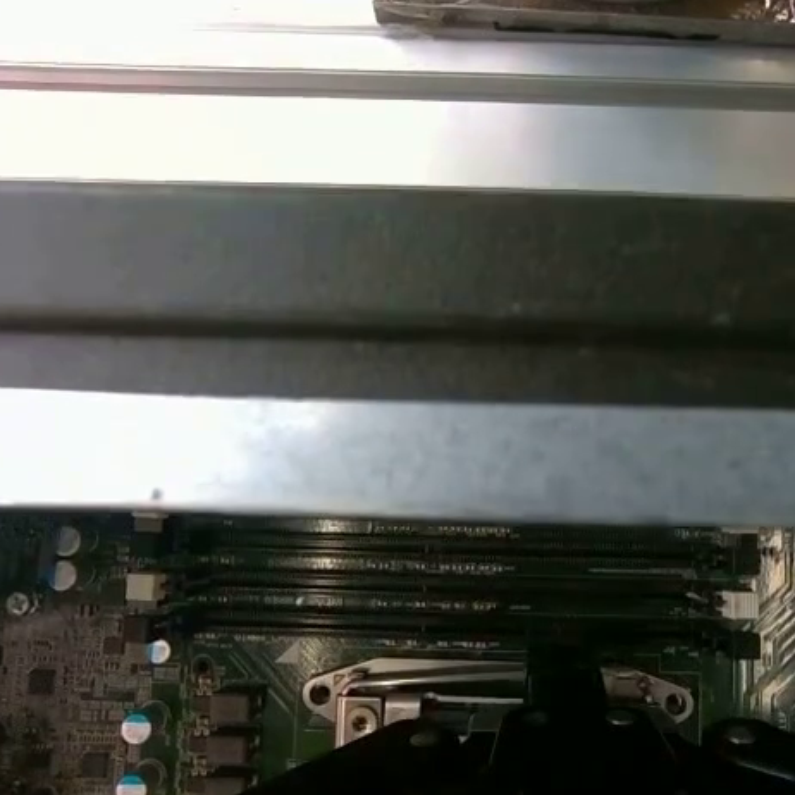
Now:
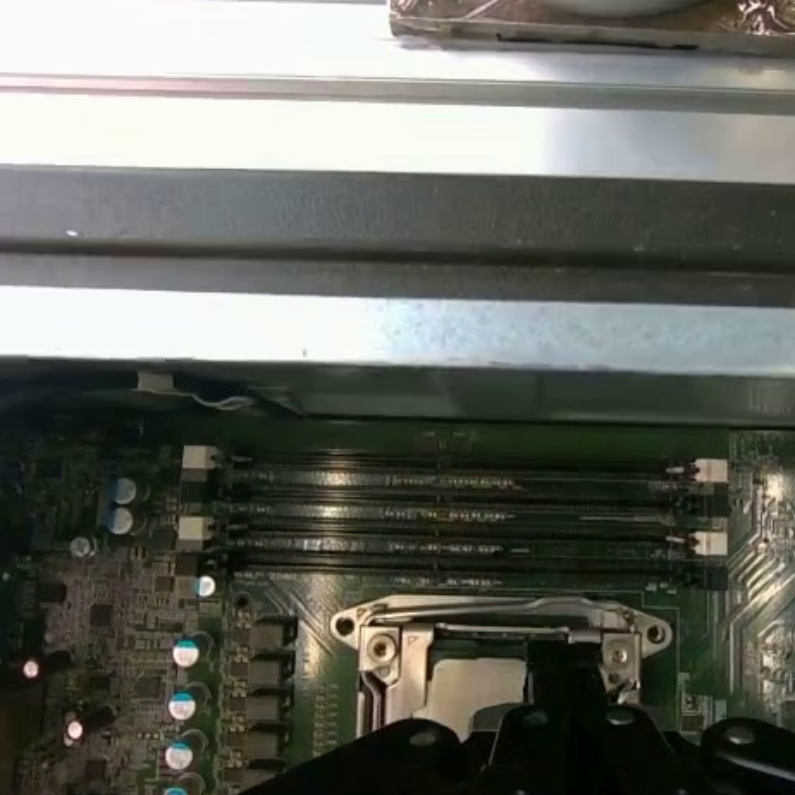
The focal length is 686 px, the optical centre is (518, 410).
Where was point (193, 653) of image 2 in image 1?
[145, 728]
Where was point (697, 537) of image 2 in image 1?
[724, 597]
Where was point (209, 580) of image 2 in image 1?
[163, 644]
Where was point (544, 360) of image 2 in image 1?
[557, 506]
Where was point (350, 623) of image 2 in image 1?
[325, 691]
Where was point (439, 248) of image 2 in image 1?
[380, 318]
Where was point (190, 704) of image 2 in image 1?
[140, 789]
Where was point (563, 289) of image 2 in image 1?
[588, 386]
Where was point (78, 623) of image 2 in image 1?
[15, 691]
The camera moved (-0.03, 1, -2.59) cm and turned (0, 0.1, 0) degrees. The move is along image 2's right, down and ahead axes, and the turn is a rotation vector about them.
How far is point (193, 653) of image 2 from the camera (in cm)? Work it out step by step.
Same point in image 1: (145, 728)
Lens distortion: small
With the camera's turn undone = (145, 728) rotated by (0, -0.1, 0) degrees = (143, 728)
Shift in y = 728 - 653 = 75 px
Pixels from centre = 728 - 410 = 318 px
Depth = (focal length · move down - pixels from centre · move ahead) / shift = (686 · 1 - 318 · (-2.59)) / 75 = (686 - (-823.62)) / 75 = 1509.62 / 75 = 20.1 cm
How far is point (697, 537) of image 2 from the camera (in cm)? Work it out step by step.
Same point in image 1: (724, 597)
Lens distortion: small
With the camera's turn undone = (724, 597) rotated by (0, -0.1, 0) degrees = (723, 597)
Shift in y = 597 - 537 = 60 px
Pixels from centre = 597 - 410 = 187 px
Depth = (focal length · move down - pixels from centre · move ahead) / shift = (686 · 1 - 187 · (-2.59)) / 60 = (686 - (-484.33)) / 60 = 1170.33 / 60 = 19.5 cm
